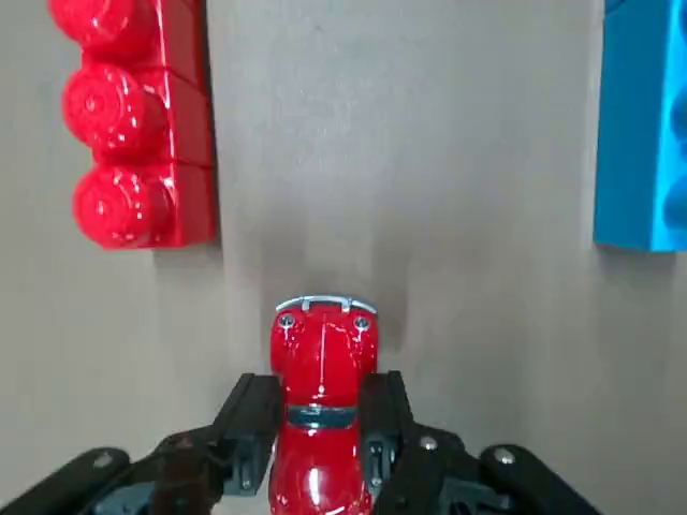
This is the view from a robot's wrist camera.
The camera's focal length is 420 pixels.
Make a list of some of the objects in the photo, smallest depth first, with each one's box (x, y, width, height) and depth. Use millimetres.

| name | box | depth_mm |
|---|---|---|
| red toy block | [49, 0, 167, 249] | 130 |
| blue toy block | [595, 0, 92, 252] | 150 |

